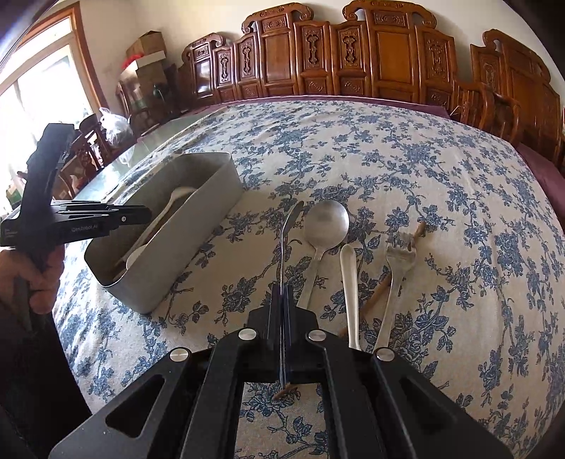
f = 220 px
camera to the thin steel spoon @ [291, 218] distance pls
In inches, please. 9.0
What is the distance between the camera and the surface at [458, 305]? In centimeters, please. 12.8
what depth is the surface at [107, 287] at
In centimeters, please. 13.9
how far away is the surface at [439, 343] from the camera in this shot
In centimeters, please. 11.5
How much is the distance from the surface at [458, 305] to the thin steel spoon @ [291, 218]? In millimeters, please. 185
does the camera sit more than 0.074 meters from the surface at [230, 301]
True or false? True
